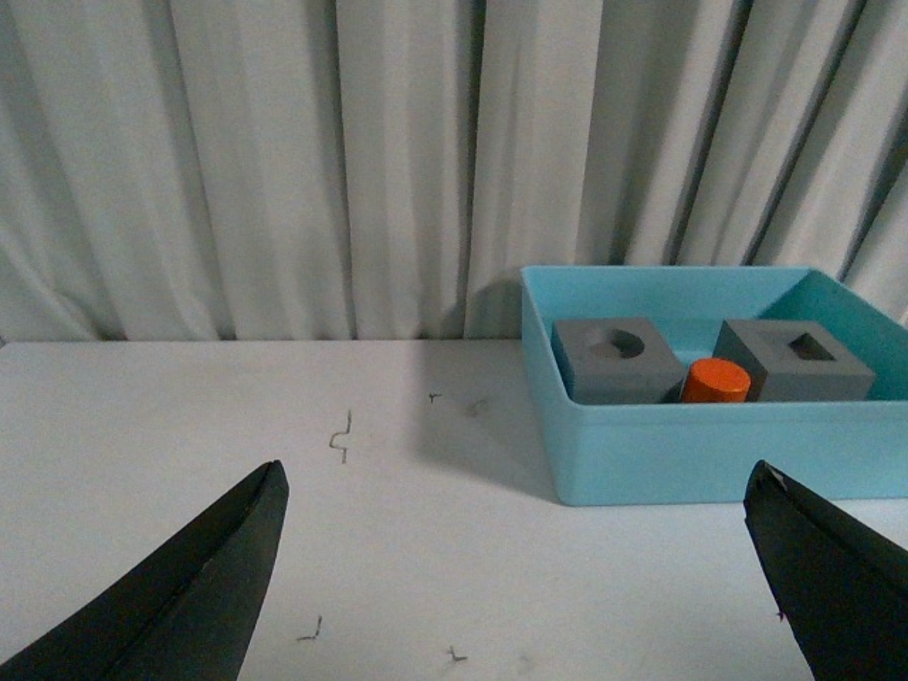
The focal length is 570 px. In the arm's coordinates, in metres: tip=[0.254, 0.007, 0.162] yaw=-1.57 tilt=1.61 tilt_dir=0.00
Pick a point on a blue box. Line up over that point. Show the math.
Blue box: at (710, 447)
Where the gripper would land: below the picture
Error right in the picture ≈ 0.182 m
Error up in the picture ≈ 0.243 m
Picture right, in the arm's axes = (cos(yaw), sin(yaw)) = (cos(-1.57), sin(-1.57)) = (0.001, -1.000)
Picture up, in the arm's axes = (-sin(yaw), cos(yaw)) = (1.000, 0.001)
Move = error right · picture right + error up · picture up = 0.182 · (0.001, -1.000) + 0.243 · (1.000, 0.001) = (0.243, -0.182) m
Target = tip + move = (0.254, 0.007) + (0.243, -0.182) = (0.497, -0.175) m
Distance to move = √(0.243² + (-0.182)²) = 0.304 m
Lined up to begin with (within 0.02 m)? 0.304 ≥ 0.02, so no
